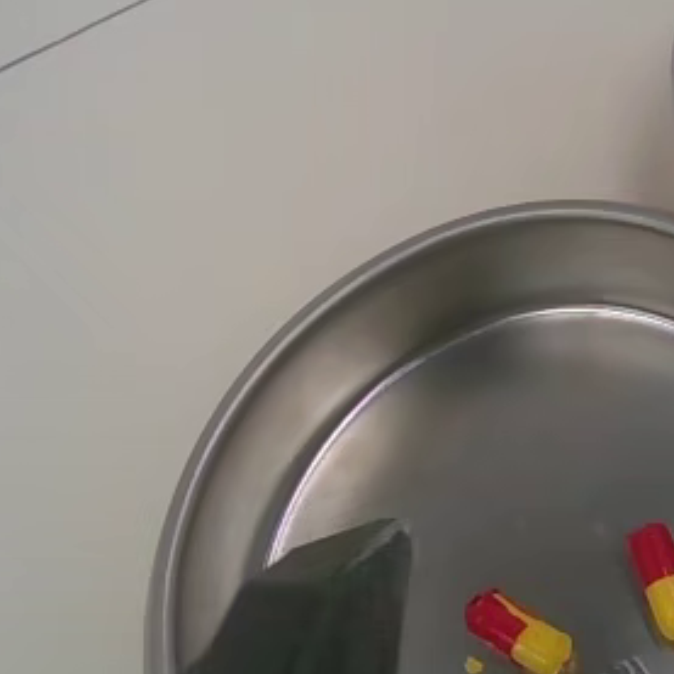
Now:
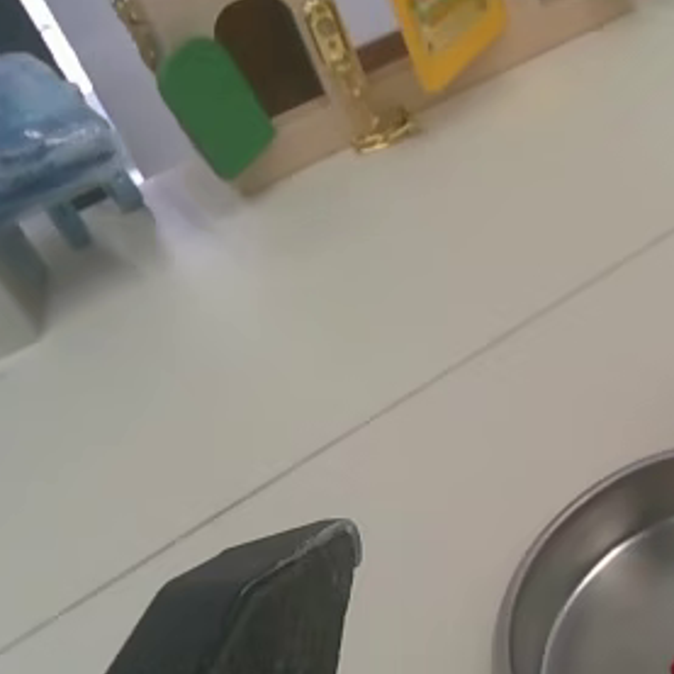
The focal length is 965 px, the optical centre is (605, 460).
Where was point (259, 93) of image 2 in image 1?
out of view
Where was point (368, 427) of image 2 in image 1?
[108, 35]
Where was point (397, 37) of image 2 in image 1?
out of view
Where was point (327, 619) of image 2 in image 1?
on the gripper
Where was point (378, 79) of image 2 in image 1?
out of view
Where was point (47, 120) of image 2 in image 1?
out of view
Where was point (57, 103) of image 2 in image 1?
out of view
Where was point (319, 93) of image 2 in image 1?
out of view
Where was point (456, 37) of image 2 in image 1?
out of view
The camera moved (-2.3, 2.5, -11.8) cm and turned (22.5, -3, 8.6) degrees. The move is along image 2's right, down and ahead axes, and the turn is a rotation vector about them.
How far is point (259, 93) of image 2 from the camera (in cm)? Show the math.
Match in image 1: out of view, so can't triangulate
Depth by eye ~ 57.9 cm
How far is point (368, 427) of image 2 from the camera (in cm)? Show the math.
Match in image 1: (108, 35)
Lens distortion: too large to triangulate
Depth by eye ~ 37.3 cm
